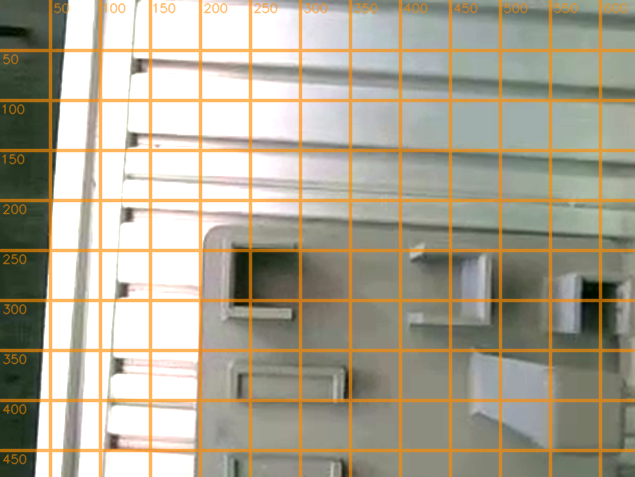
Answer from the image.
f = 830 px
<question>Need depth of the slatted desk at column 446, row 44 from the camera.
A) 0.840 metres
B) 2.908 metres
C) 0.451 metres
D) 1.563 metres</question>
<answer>C)</answer>
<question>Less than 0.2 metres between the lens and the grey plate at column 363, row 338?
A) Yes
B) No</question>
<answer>B)</answer>
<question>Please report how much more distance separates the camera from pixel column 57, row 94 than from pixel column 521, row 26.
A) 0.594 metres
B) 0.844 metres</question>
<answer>B)</answer>
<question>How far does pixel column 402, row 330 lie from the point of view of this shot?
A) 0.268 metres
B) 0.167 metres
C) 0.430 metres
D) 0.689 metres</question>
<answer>C)</answer>
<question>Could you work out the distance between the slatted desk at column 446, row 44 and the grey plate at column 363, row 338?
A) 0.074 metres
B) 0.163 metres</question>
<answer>B)</answer>
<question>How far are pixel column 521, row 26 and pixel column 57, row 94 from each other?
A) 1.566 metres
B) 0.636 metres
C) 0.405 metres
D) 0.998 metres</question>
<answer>D)</answer>
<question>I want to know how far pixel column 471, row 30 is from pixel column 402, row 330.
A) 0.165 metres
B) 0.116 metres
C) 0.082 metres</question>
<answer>A)</answer>
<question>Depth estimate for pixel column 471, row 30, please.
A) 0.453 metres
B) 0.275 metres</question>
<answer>A)</answer>
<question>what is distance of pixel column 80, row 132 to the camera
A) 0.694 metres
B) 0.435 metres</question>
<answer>B)</answer>
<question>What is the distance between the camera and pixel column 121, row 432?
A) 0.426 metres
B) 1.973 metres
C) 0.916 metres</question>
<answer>A)</answer>
